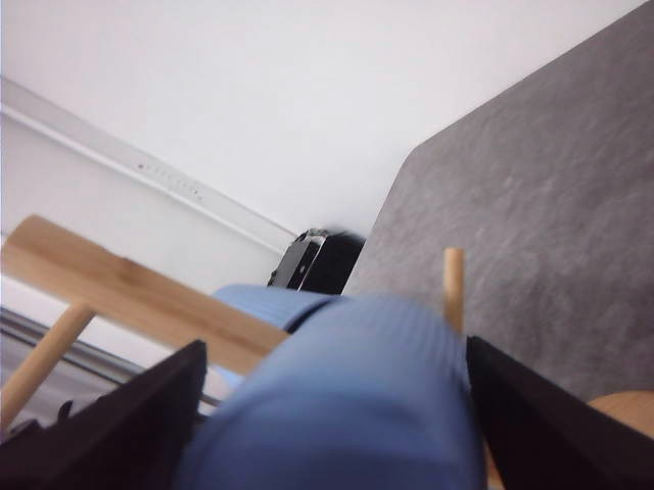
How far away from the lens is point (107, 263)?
18.0 cm

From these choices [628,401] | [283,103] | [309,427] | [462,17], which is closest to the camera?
[309,427]

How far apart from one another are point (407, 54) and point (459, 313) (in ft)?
2.05

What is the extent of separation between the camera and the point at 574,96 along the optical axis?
53.3cm

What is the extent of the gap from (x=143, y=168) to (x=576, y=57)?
1.83 metres

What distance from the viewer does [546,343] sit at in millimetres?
384

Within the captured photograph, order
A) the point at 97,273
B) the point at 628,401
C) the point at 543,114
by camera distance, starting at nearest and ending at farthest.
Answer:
the point at 97,273 < the point at 628,401 < the point at 543,114

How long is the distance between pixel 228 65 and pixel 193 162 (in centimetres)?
89.7

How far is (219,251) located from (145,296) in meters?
2.17

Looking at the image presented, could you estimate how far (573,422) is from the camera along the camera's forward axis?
8.2cm

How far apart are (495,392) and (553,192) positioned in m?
0.42

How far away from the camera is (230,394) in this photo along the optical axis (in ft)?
0.36

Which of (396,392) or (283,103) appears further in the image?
(283,103)

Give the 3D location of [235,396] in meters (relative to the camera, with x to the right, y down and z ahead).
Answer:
(-0.024, 0.036, 0.109)

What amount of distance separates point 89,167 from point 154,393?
2251 millimetres

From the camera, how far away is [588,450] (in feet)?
0.24

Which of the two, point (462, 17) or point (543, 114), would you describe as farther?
point (462, 17)

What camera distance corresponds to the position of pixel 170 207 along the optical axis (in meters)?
2.17

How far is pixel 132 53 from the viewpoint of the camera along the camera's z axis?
1255 millimetres

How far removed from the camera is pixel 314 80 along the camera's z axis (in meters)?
0.95

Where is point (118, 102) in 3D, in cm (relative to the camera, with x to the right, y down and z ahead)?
(-79.0, -51.3, 168.6)

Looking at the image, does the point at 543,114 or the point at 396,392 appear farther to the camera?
the point at 543,114

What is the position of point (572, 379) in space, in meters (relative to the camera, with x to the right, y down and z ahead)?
(0.175, 0.100, 0.344)
